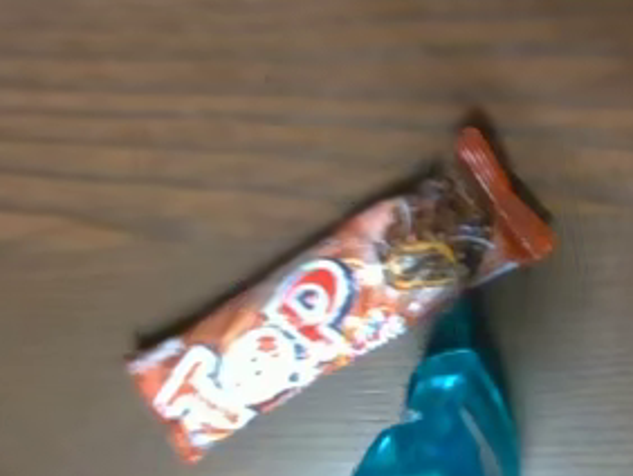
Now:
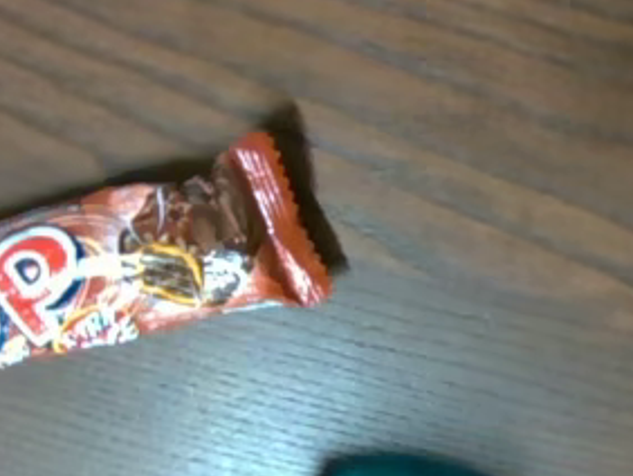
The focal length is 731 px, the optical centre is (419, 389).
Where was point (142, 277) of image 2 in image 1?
[401, 277]
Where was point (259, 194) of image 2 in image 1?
[480, 177]
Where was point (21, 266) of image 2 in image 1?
[302, 297]
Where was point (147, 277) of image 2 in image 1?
[405, 275]
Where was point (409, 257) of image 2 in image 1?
[604, 198]
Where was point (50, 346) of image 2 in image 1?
[337, 360]
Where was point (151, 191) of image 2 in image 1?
[393, 205]
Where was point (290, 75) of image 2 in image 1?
[473, 85]
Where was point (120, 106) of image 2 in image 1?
[342, 156]
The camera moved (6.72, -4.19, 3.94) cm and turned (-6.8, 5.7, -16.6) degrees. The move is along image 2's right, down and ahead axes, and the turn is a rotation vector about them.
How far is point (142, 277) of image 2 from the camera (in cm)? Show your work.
Match in image 1: (401, 277)
Lens distortion: small
With the camera's turn undone = (401, 277) rotated by (6.8, -5.7, 16.6) degrees = (374, 175)
Shift in x = 374 - 142 = 232 px
Pixels from centre = 374 - 419 = -45 px
Depth = (focal length * move right - pixels from centre * move ahead) / shift = (731 * 6.72 - (-45) * 3.94) / 232 = (4912.32 - (-177.3)) / 232 = 5089.62 / 232 = 21.9 cm
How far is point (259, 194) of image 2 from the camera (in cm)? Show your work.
Match in image 1: (480, 177)
Lens distortion: small
With the camera's turn undone = (480, 177) rotated by (6.8, -5.7, 16.6) degrees = (482, 99)
Shift in x = 482 - 259 = 223 px
Pixels from centre = 482 - 419 = 63 px
Depth = (focal length * move right - pixels from centre * move ahead) / shift = (731 * 6.72 - 63 * 3.94) / 223 = (4912.32 - 248.22) / 223 = 4664.1 / 223 = 20.9 cm
